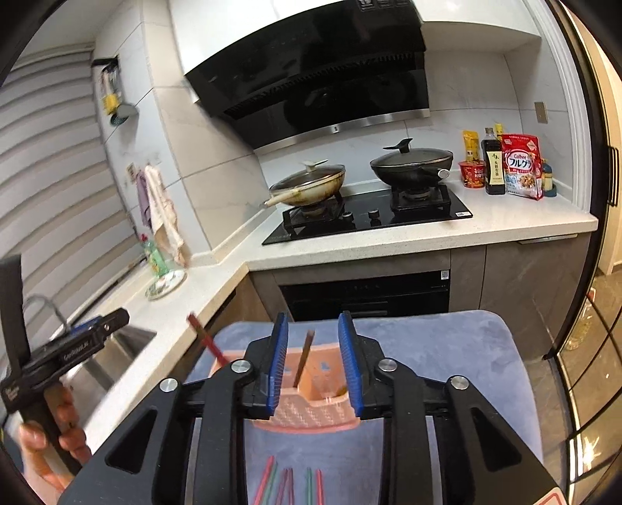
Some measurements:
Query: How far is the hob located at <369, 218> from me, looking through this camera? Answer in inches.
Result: The camera is 32.8 in from the hob located at <369, 218>.
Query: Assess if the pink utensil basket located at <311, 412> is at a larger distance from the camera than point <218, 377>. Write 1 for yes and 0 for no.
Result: 1
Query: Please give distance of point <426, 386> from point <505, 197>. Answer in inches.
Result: About 38.5 in.
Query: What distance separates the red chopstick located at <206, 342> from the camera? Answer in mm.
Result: Approximately 309 mm.
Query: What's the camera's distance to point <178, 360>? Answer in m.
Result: About 0.519 m from the camera.
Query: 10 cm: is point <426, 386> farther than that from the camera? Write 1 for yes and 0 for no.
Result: 0
